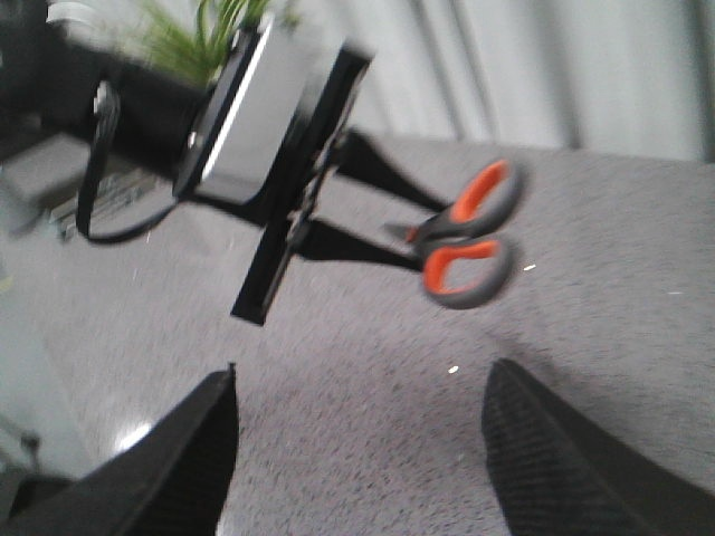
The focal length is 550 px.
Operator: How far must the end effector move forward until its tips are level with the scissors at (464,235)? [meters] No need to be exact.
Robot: around 0.18 meters
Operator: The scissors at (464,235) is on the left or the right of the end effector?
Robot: right
